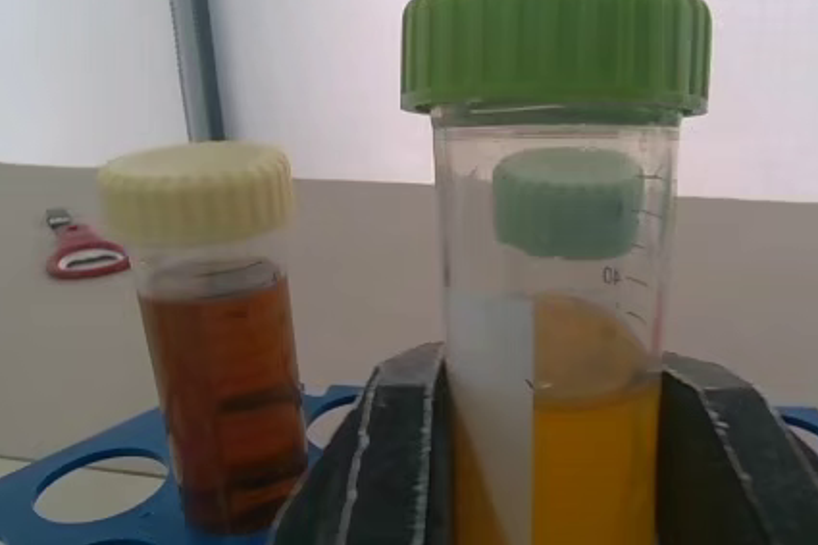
The cream cap appears at a camera distance of 5.0in.
Width-wise, the cream cap comes in at 1.3in.
